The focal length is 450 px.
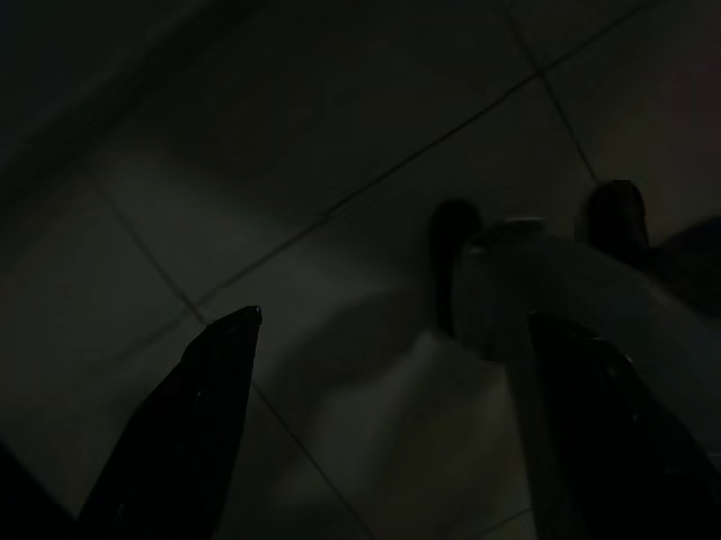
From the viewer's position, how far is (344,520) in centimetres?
68.2

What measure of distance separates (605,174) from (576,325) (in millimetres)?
564

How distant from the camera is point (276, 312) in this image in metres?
0.598

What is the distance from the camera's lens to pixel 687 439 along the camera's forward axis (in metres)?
0.070

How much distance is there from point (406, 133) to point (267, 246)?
8.88 inches

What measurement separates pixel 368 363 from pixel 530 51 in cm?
44.0

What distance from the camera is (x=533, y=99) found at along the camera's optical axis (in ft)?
1.805

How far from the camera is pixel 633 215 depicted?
50.2 centimetres

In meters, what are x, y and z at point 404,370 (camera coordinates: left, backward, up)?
(-0.057, -0.620, -0.133)

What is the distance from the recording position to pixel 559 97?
1.805 feet

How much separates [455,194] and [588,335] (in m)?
0.496

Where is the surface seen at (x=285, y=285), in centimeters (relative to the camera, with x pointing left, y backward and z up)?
(10.1, -59.2, -1.6)

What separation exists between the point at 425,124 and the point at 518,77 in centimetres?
12.5

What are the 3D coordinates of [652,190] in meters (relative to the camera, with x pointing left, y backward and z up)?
(-0.374, -0.580, 0.107)

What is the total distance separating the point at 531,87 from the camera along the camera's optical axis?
546 millimetres

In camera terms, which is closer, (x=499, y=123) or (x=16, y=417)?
(x=499, y=123)

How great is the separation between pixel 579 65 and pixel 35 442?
3.245 ft

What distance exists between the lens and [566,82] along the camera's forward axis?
54.6 centimetres

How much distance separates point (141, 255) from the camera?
1.993ft
